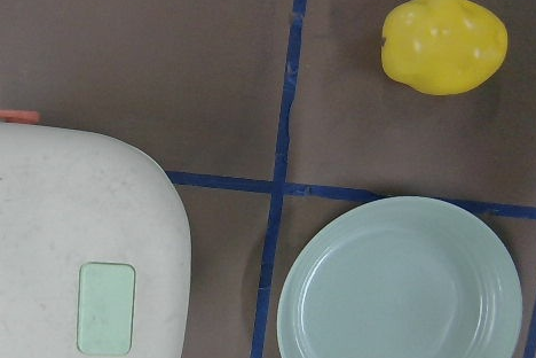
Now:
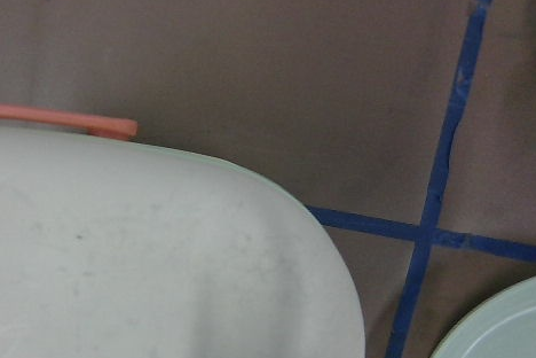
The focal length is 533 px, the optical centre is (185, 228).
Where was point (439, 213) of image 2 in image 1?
[285, 171]
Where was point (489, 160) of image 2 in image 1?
[317, 128]
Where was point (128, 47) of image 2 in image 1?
[41, 62]
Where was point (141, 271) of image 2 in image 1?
[40, 196]
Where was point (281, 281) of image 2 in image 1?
[124, 196]
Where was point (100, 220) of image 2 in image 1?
[12, 168]
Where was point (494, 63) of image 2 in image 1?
[312, 57]
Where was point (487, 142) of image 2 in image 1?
[314, 115]
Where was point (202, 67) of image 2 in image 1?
[99, 73]
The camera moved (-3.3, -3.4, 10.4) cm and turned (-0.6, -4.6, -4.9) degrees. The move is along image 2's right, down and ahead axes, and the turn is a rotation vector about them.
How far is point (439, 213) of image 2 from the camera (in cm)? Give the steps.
In image 1: (285, 171)
Lens distortion: small
Without the rotation = (285, 171) rotated by (0.6, 4.6, 4.9) degrees = (335, 175)
Parallax in x = 335 - 439 = -104 px
Pixels from centre = 335 - 185 = 150 px
Depth = (focal length × move right - pixels from centre × move ahead) / parallax = (533 × (-3.3) - 150 × 10.4) / (-104) = (-1758.9 - 1560) / (-104) = -3318.9 / (-104) = 31.9 cm
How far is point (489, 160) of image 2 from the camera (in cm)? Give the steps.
In image 1: (317, 128)
Lens distortion: small
Without the rotation = (317, 128) rotated by (0.6, 4.6, 4.9) degrees = (372, 134)
Parallax in x = 372 - 489 = -117 px
Pixels from centre = 372 - 185 = 187 px
Depth = (focal length × move right - pixels from centre × move ahead) / parallax = (533 × (-3.3) - 187 × 10.4) / (-117) = (-1758.9 - 1944.8) / (-117) = -3703.7 / (-117) = 31.7 cm
